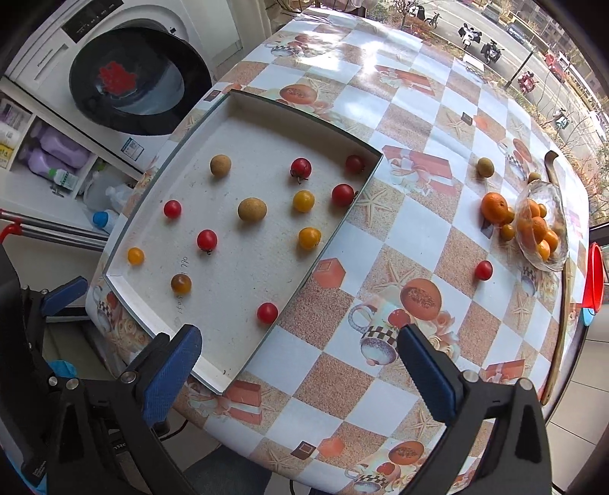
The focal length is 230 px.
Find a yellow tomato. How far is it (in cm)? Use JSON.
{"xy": [309, 237], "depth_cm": 22.1}
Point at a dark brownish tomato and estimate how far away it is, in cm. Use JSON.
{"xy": [180, 283], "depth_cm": 22.1}
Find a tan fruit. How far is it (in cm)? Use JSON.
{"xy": [485, 166], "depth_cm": 21.4}
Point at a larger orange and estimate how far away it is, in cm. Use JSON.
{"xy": [494, 207], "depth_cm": 20.0}
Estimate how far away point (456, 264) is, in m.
0.223
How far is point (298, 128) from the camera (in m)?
0.246
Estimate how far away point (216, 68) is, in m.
0.945
